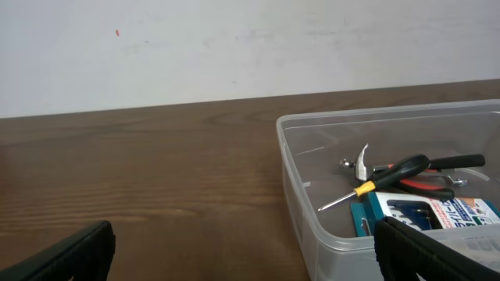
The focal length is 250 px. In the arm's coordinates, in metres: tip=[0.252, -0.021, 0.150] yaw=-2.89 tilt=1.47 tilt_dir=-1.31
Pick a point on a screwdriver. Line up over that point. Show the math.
Screwdriver: pixel (391, 176)
Going straight down, the gripper lands: below the picture
Offset right in the picture: about 0.169 m
Offset up in the picture: about 0.181 m
Picture right, in the arm's axes = (cos(yaw), sin(yaw)) = (cos(-2.89), sin(-2.89)) = (-0.969, -0.249)
Picture up, in the arm's axes = (-sin(yaw), cos(yaw)) = (0.249, -0.969)
Move = offset right * picture right + offset up * picture up = 0.169 * (-0.969, -0.249) + 0.181 * (0.249, -0.969) = (-0.119, -0.217) m
Goal = tip + move = (0.252, -0.021) + (-0.119, -0.217) = (0.133, -0.238) m
Distance to move = sqrt((-0.119)^2 + (-0.217)^2) = 0.247 m
Lined up before moving (within 0.02 m)? 0.247 >= 0.02, so no
